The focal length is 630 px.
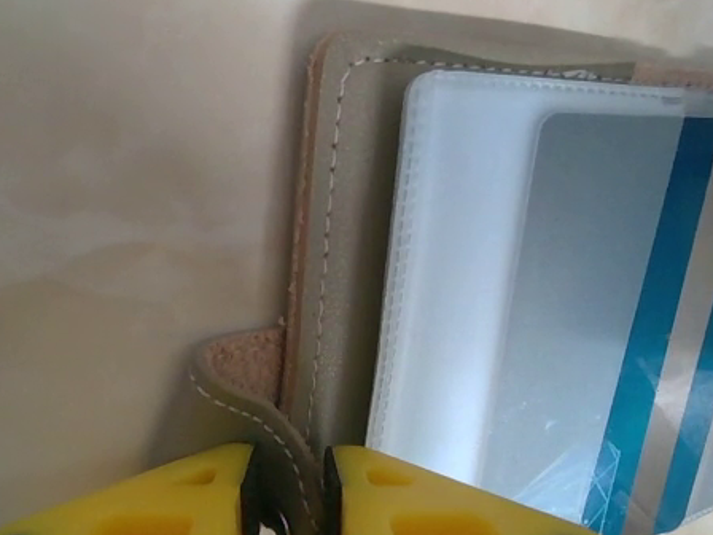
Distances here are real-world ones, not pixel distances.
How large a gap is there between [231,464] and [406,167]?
4.5 centimetres

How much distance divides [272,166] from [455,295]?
33 mm

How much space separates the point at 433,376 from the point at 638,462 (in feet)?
0.196

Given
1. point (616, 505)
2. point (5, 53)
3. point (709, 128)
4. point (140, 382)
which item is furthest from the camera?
point (616, 505)

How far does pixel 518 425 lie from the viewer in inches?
4.34

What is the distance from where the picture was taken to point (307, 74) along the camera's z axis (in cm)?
8.0

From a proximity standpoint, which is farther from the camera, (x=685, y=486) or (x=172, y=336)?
(x=685, y=486)

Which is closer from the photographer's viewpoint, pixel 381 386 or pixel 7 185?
pixel 7 185

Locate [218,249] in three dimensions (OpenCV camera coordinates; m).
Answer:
(-0.018, -0.002, 0.082)

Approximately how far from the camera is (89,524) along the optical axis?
6.5 centimetres

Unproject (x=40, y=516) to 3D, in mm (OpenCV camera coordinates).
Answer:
(-34, 27, 65)

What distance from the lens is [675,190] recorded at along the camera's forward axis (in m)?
0.111

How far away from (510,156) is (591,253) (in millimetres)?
25

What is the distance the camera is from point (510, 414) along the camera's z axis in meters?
0.108

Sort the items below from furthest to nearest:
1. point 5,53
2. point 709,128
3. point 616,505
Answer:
point 616,505, point 709,128, point 5,53

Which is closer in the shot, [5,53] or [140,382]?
[5,53]

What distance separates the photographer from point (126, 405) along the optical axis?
0.270 feet

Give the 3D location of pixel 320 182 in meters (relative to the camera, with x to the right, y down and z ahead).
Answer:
(-0.005, -0.011, 0.082)

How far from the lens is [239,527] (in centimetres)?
7.2

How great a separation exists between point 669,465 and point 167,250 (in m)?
0.114

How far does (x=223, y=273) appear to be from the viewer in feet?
0.275

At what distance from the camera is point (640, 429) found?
0.419 feet
